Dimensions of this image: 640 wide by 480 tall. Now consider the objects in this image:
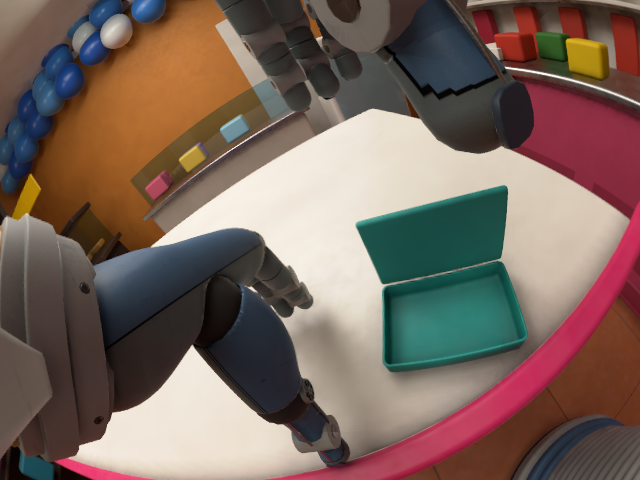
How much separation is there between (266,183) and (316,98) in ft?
7.529

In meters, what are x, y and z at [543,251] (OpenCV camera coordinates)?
(0.288, 0.015, 0.223)

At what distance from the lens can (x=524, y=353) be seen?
16.8 cm

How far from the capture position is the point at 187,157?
6.805 feet

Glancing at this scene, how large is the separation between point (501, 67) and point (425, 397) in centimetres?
26.0

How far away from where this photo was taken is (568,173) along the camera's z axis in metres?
0.730

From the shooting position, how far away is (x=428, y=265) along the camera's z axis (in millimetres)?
248

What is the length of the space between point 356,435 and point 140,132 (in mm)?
3249

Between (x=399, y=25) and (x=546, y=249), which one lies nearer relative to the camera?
(x=399, y=25)

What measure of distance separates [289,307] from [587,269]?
399 mm

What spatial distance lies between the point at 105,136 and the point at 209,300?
343.2 centimetres

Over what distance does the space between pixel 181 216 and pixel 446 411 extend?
2.679 metres

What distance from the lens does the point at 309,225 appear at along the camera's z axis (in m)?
0.492

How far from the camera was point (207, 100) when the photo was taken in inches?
87.55

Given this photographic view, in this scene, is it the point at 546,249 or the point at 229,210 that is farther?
the point at 229,210

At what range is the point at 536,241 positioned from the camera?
0.237 m

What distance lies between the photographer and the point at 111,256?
205.2 cm

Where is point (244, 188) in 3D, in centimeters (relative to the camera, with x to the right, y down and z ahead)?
(-27.5, -18.8, 85.0)

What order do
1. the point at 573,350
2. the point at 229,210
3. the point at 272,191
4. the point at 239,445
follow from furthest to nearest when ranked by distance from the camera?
the point at 229,210 > the point at 272,191 > the point at 239,445 > the point at 573,350

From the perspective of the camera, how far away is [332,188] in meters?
0.558

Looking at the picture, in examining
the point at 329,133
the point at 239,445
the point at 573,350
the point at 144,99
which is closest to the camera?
the point at 573,350

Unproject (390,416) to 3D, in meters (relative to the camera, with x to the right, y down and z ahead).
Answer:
(0.071, 0.177, 0.194)

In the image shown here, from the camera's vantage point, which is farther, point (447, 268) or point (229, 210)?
point (229, 210)
